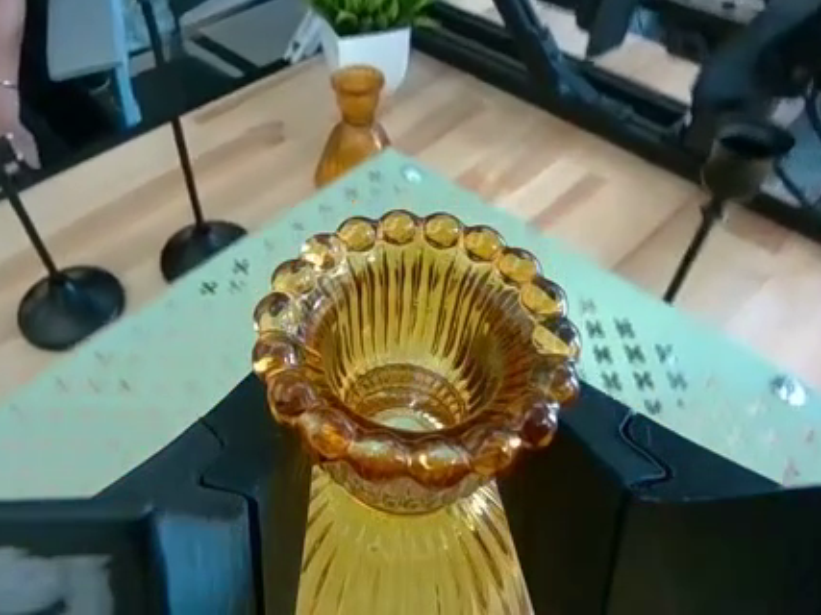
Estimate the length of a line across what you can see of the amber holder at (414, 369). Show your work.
Actual span ≈ 3.5 cm
Edges: (270, 412), (558, 412)
Span in the image = 558 - 270 = 288 px
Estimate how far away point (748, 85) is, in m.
0.270
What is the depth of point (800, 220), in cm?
46.0
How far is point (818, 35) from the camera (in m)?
0.262
